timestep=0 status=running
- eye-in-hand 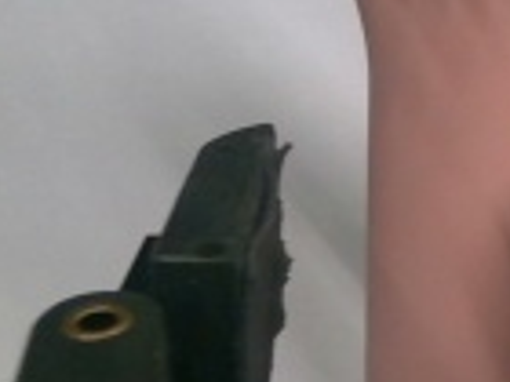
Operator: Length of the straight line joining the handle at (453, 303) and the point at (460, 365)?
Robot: 0.7 cm
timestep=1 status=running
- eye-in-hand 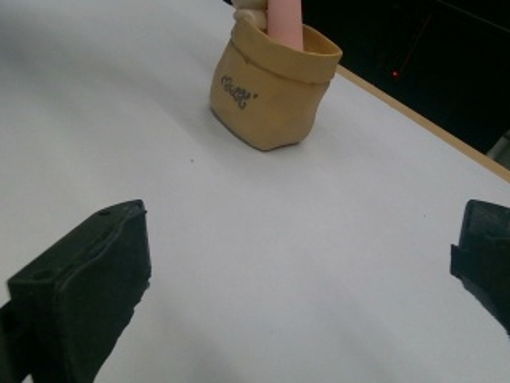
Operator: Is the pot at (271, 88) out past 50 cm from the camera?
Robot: no
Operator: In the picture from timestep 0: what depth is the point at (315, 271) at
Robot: 22.6 cm
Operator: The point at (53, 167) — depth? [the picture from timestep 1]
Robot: 19.0 cm
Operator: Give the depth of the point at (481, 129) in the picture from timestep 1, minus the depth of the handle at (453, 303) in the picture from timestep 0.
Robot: 133.8 cm
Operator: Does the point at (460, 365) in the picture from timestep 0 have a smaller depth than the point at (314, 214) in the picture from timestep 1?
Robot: yes
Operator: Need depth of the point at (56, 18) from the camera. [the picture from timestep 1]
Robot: 33.8 cm
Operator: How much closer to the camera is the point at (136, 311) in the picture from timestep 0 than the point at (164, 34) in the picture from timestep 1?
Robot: 31.3 cm
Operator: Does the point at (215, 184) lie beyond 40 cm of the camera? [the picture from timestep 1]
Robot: no
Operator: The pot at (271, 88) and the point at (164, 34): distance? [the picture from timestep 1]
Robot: 21.9 cm
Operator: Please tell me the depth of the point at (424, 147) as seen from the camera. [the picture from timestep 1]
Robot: 34.5 cm
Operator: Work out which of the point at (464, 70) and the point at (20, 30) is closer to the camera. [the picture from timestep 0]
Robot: the point at (464, 70)
